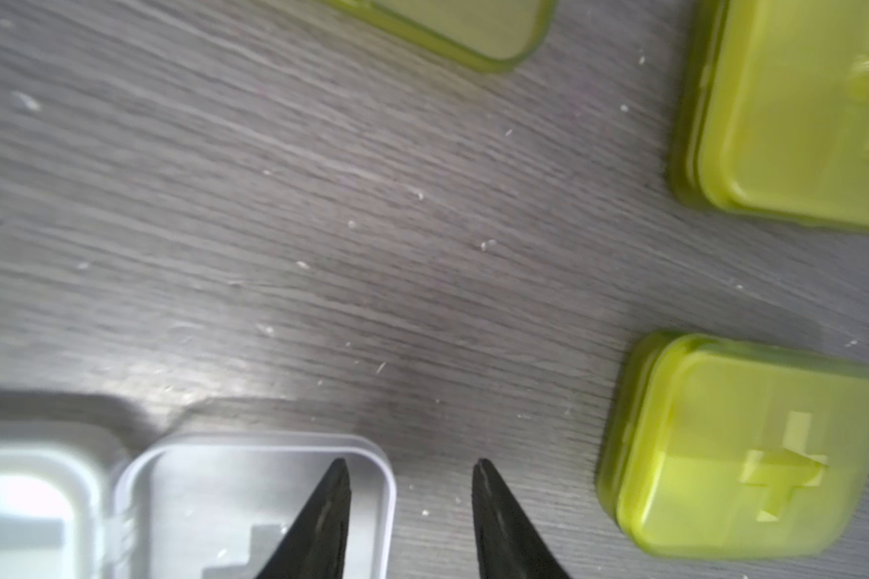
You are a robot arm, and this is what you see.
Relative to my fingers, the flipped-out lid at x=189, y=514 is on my left.
